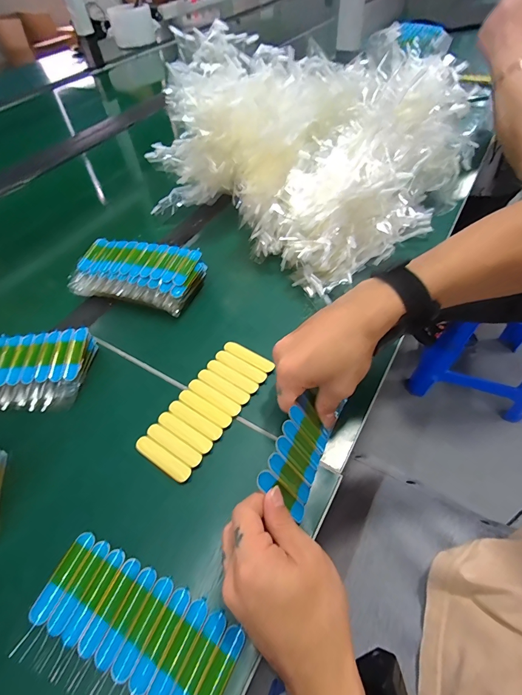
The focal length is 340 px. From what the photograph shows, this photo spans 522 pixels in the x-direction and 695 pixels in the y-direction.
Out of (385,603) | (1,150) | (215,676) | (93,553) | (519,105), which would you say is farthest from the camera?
(1,150)

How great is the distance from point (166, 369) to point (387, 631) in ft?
1.390

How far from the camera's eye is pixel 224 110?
1.336 feet

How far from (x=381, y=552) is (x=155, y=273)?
1.582ft

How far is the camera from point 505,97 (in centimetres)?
52.5

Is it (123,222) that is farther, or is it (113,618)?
(123,222)

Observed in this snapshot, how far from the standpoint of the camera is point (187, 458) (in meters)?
0.316

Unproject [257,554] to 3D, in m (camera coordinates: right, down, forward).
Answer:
(-0.002, 0.130, 0.212)

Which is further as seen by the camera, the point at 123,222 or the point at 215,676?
the point at 123,222

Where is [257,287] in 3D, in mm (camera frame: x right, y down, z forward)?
(-5, -81, 456)

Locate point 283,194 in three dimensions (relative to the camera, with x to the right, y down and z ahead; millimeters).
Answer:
(28, -190, 421)

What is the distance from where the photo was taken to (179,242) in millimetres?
535

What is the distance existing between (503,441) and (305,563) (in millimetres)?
1156

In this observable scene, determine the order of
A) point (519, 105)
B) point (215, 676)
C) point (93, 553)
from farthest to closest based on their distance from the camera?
point (519, 105) → point (93, 553) → point (215, 676)

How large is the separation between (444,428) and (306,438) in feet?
3.316

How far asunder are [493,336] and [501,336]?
27 mm

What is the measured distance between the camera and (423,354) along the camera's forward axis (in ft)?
3.897

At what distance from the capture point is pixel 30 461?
1.082ft

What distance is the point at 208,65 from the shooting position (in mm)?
433

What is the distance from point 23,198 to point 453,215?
1.761 metres

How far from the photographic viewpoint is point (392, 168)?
373mm

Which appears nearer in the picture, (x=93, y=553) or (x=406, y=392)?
(x=93, y=553)

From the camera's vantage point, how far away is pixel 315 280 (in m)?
0.404
